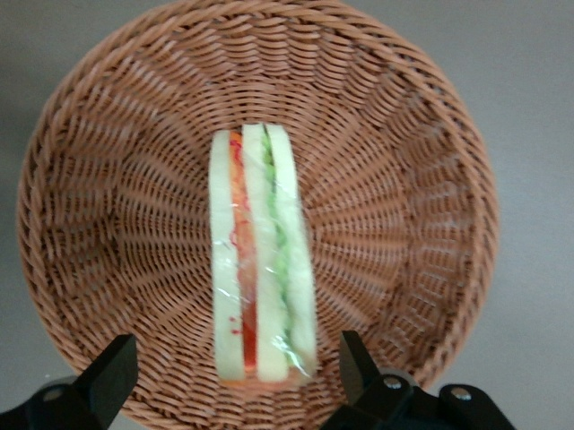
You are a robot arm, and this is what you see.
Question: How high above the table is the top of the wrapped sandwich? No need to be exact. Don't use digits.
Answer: Twelve centimetres.

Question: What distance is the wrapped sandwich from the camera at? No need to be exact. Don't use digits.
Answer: Sixteen centimetres.

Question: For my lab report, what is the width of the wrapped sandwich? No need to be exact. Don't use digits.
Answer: Five centimetres.

